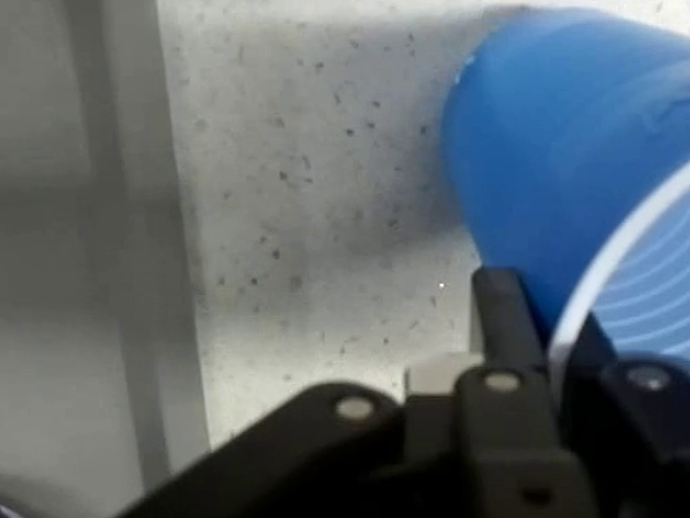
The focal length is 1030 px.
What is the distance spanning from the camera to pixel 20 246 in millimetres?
256

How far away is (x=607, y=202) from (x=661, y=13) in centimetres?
13.0

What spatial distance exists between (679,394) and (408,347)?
173 mm

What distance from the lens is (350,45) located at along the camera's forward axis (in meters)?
0.25

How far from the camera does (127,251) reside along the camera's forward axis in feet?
0.85

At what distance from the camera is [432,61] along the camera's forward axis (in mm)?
255

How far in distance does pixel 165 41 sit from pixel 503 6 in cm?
8.2

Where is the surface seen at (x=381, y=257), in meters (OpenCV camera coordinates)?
(0.010, 0.000, 0.280)

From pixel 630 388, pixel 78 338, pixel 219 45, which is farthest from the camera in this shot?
pixel 78 338

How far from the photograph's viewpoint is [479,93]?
23.4cm

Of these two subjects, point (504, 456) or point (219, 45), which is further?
point (219, 45)

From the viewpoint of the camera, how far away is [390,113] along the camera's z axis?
260mm

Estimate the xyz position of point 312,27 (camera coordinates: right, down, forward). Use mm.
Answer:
(-8, -55, 245)

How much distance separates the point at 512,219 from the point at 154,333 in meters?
0.12

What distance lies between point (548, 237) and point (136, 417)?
15.8cm

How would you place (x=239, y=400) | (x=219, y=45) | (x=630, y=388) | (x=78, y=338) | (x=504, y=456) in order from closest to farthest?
1. (x=504, y=456)
2. (x=630, y=388)
3. (x=219, y=45)
4. (x=78, y=338)
5. (x=239, y=400)

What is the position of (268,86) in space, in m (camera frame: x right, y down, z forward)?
(-0.019, -0.042, 0.250)

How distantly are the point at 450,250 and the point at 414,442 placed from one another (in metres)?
0.16

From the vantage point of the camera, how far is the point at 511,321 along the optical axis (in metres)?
0.15

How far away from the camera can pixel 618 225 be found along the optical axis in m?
0.14

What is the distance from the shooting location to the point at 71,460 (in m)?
0.29

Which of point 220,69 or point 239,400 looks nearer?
point 220,69
